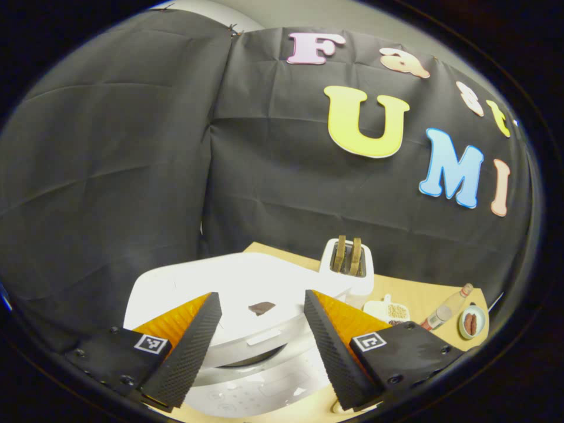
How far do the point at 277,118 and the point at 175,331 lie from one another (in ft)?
2.63

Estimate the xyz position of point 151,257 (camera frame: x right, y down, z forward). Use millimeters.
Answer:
(-595, 241, 689)

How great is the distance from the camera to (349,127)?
0.62 m

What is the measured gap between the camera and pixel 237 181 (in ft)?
2.66

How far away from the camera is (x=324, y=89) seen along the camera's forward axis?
598mm

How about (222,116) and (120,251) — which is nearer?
(120,251)

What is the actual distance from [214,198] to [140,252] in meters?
0.47

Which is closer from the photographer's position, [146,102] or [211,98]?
[146,102]

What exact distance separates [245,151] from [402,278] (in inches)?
39.15

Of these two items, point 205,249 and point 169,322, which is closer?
point 169,322

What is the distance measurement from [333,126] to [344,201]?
1.117 feet

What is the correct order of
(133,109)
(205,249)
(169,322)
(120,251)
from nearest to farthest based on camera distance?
(169,322) → (133,109) → (120,251) → (205,249)

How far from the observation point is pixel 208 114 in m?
0.73

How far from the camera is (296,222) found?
0.80 m

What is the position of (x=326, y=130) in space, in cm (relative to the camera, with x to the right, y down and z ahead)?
(17.9, -35.3, 65.2)

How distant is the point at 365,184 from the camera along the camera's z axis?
674 millimetres

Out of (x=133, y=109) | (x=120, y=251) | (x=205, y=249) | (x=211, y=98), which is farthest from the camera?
(x=205, y=249)

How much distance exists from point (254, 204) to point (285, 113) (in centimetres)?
46.8

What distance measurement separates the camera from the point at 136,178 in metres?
0.55

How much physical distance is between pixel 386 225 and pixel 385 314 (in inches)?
16.44

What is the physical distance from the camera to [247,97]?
2.244 feet

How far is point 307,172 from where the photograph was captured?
720 mm

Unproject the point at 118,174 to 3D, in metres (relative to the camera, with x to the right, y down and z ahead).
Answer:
(-0.583, -0.157, 0.475)
